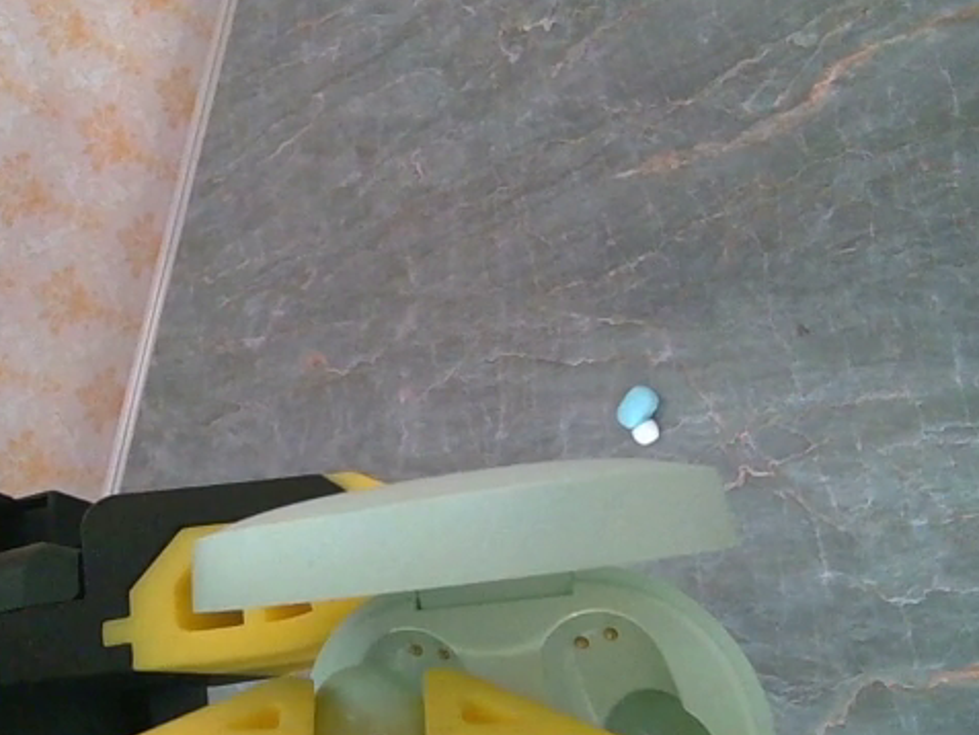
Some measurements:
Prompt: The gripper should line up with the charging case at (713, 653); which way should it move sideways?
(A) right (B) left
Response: A

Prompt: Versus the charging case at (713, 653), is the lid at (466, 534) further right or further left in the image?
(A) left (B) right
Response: A

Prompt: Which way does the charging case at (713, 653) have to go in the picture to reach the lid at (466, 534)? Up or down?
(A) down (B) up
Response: B

